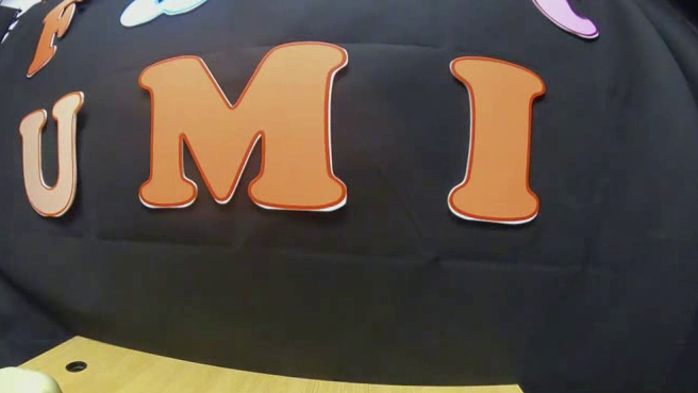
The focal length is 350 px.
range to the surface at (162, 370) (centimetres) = 55.1
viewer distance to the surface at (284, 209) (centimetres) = 50.9
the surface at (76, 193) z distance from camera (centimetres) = 53.9
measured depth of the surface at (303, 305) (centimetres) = 53.5
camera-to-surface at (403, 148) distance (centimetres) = 49.2
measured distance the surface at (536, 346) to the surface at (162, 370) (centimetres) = 74.4
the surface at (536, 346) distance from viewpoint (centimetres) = 52.6
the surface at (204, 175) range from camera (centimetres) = 51.3
